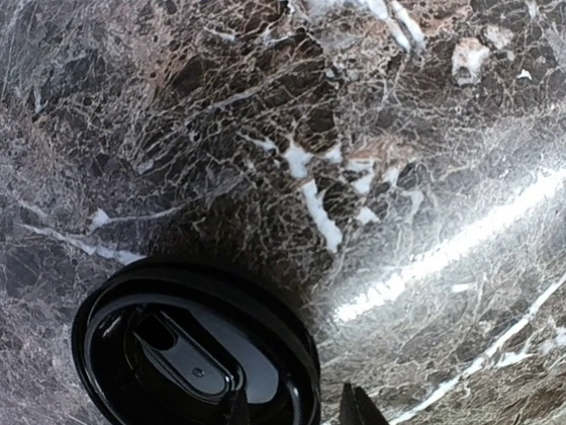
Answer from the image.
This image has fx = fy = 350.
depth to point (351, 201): 4.4 inches.
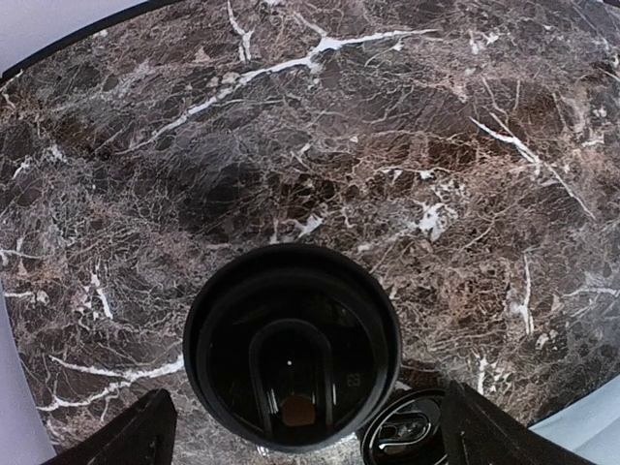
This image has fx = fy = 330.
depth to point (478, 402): 3.0 inches.
